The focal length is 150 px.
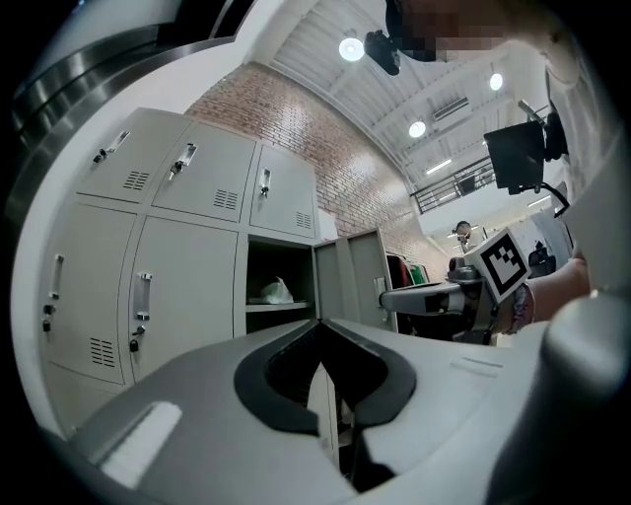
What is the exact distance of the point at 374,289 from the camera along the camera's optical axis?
16.77 inches

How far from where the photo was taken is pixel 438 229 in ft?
11.948

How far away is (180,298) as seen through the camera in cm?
26.5

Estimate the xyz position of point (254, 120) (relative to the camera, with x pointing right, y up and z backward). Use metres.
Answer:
(-0.587, 1.251, -1.096)

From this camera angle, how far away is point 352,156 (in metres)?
2.173

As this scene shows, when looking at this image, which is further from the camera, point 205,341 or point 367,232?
point 367,232

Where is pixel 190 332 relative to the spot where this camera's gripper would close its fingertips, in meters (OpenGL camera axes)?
(-0.296, -0.135, -0.146)

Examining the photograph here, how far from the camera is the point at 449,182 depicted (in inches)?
141.59

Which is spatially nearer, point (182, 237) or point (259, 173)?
point (182, 237)

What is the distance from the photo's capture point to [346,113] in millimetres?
2813

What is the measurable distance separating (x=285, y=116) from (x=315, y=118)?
691 millimetres

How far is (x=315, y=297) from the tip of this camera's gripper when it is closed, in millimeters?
419

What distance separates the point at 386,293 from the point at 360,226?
158.3 centimetres

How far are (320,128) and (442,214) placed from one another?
4.148 m

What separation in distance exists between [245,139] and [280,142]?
939mm

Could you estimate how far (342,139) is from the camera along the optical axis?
85.45 inches

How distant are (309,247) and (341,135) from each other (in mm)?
2639

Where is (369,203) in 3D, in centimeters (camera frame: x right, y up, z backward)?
(76.0, 68.1, -201.3)

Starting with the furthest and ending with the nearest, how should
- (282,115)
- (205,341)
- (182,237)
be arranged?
(282,115), (182,237), (205,341)

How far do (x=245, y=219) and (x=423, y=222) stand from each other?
5.021 metres

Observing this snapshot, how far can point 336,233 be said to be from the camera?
1.355 meters

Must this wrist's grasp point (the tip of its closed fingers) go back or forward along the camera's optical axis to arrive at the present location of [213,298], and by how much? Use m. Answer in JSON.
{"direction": "forward", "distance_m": 0.205}

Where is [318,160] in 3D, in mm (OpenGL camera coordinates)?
(31, 1031, -1534)

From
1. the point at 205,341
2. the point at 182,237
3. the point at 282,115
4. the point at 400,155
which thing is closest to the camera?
the point at 205,341

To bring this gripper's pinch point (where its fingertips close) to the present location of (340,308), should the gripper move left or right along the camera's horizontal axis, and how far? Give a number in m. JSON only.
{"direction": "right", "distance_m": 0.072}

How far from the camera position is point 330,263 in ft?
1.719

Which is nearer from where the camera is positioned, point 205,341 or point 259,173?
point 205,341
